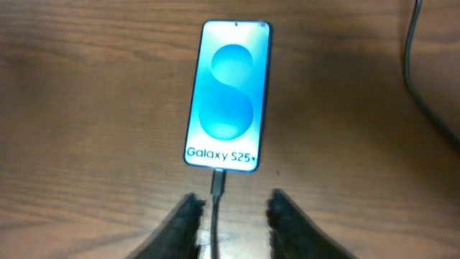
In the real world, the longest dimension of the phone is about 6 inches.
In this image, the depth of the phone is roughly 9 inches.
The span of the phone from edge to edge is 3 inches.
